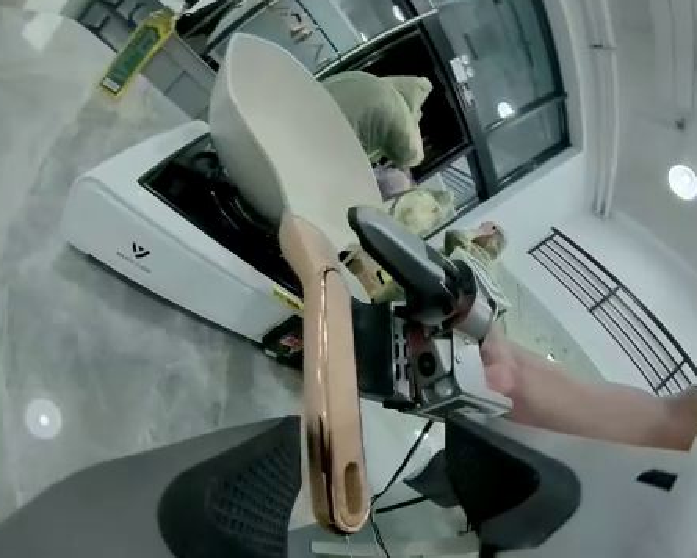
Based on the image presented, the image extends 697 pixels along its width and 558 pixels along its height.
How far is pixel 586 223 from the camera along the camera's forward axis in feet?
10.256

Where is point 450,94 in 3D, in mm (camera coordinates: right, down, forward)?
(1095, -2164, 2253)

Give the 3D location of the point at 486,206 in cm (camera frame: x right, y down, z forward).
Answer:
(200.8, -113.3, 313.0)

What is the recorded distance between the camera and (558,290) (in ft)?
9.466

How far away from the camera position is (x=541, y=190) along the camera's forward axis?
2.920 metres

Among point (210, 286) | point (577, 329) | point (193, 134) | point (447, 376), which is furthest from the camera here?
point (577, 329)

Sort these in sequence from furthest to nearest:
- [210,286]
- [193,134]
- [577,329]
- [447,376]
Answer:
[577,329] → [193,134] → [210,286] → [447,376]

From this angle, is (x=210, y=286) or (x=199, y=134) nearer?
(x=210, y=286)

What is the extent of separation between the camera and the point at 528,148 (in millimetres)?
2879

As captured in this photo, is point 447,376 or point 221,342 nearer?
point 447,376

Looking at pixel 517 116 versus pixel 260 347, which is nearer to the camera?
pixel 260 347

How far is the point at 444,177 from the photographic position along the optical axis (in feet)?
10.425

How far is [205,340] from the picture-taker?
8.39 inches

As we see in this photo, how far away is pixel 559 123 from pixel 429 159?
249.6 cm

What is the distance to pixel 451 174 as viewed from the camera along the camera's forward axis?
3.130 metres

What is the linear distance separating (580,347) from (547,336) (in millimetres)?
1094

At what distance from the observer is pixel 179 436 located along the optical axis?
0.135m

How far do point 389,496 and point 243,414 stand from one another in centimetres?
159.1

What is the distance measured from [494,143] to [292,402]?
3899mm

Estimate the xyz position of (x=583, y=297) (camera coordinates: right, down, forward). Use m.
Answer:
(3.557, 0.177, 2.600)

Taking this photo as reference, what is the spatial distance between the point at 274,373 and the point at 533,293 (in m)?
4.167

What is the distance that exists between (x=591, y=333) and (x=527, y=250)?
187.4 centimetres

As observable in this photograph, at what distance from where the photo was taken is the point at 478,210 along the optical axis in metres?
3.168
